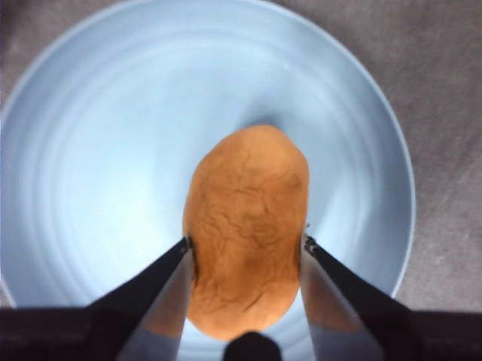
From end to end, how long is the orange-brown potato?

About 7.9 centimetres.

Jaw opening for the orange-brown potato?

About 4.4 centimetres.

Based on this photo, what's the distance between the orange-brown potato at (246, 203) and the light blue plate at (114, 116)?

About 9.8 centimetres.

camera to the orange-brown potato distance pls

About 12.0 centimetres.

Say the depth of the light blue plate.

About 17.7 centimetres.

